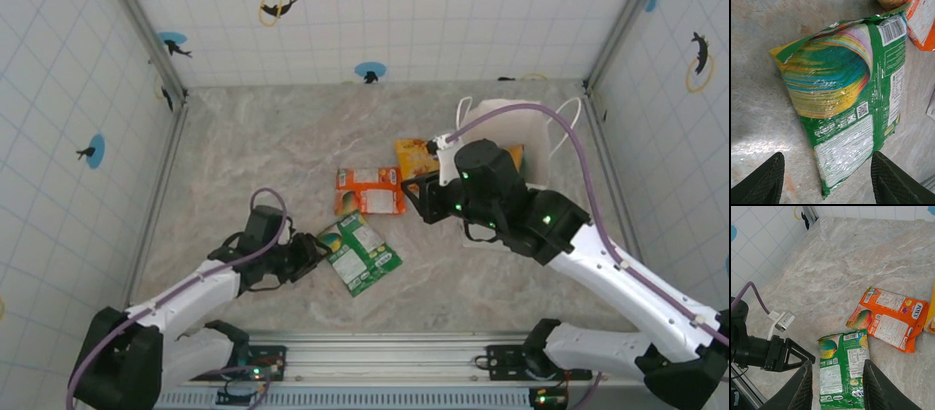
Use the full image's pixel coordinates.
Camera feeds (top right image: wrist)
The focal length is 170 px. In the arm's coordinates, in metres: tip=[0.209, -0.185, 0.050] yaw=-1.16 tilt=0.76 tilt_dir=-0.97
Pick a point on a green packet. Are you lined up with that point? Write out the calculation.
Green packet: pixel (847, 94)
Spot straight below the gripper: (788, 132)
Error right in the picture ≈ 0.033 m
Error up in the picture ≈ 0.029 m
Picture right, in the arm's axes = (cos(yaw), sin(yaw)) = (cos(-1.16), sin(-1.16)) = (0.399, -0.917)
Picture up, in the arm's axes = (-sin(yaw), cos(yaw)) = (0.917, 0.399)
Move = error right × picture right + error up × picture up = 0.033 × (0.399, -0.917) + 0.029 × (0.917, 0.399) = (0.040, -0.019) m
Target = tip + move = (0.209, -0.185) + (0.040, -0.019) = (0.249, -0.204) m
Distance to move = √(0.040² + (-0.019)²) = 0.044 m
Lined up (within 0.02 m)? 0.044 ≥ 0.02, so no
